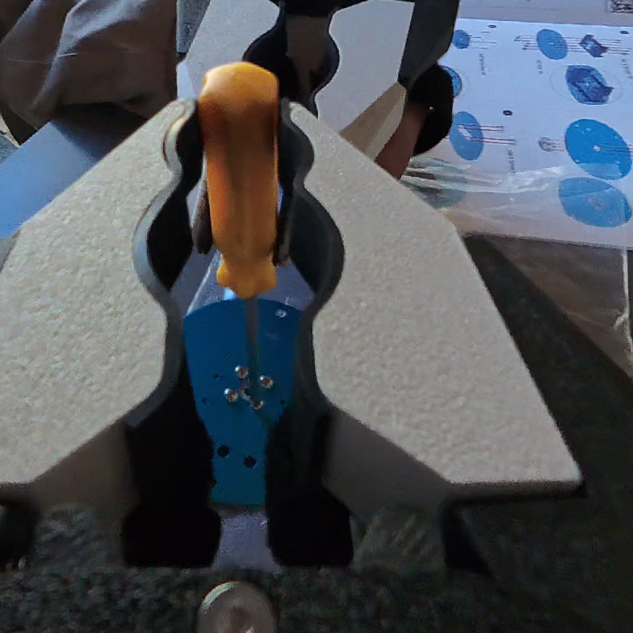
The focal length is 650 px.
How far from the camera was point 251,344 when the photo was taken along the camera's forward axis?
0.214 m

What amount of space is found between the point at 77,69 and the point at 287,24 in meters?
0.175

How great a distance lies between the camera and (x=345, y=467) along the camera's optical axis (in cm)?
7.6

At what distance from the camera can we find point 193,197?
0.163 metres

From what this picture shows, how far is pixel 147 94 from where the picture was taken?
355 mm

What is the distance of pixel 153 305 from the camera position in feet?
0.272

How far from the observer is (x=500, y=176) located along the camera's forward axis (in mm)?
341

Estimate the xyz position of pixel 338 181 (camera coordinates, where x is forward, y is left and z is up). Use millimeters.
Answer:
(105, -3, 23)

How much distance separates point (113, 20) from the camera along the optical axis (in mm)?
321

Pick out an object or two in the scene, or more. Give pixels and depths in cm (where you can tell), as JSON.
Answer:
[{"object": "blue plate", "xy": [232, 350]}, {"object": "open instruction booklet", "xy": [606, 115], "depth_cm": 37.8}, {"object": "handle", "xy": [237, 174], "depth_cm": 13.8}]

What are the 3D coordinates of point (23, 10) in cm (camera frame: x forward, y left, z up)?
(38.1, 19.6, 20.2)

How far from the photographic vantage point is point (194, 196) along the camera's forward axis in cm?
16.3
